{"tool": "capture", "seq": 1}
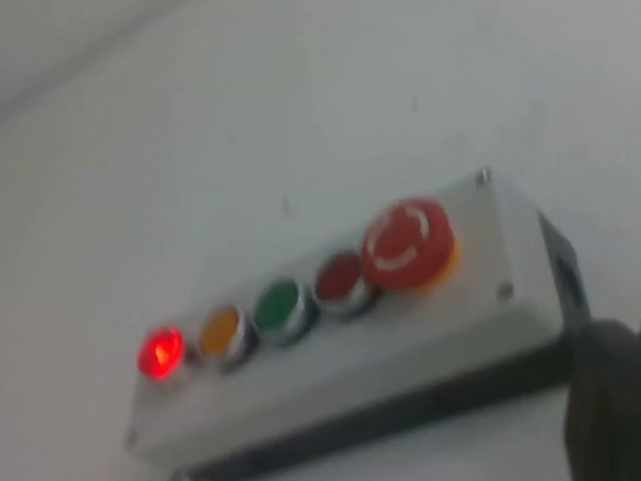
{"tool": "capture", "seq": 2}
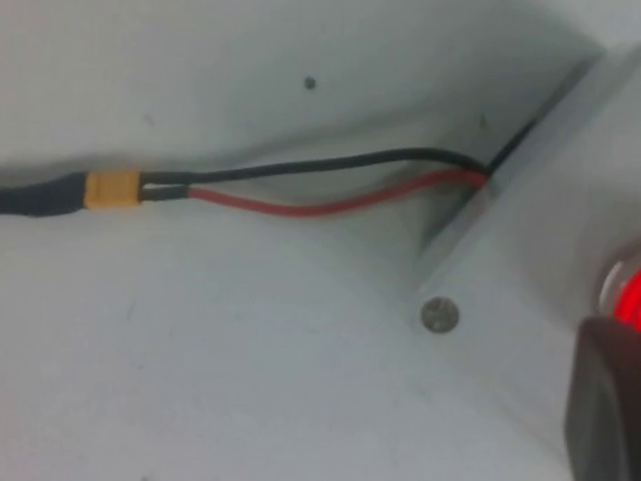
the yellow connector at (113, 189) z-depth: 25 cm.
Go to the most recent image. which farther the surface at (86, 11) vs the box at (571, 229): The surface at (86, 11).
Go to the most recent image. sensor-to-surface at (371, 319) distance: 24 cm.
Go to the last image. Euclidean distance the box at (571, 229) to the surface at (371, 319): 9 cm.
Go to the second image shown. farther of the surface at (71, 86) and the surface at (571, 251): The surface at (71, 86).
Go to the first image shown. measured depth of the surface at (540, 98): 44 cm.
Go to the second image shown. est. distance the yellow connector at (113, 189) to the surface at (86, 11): 5 cm.
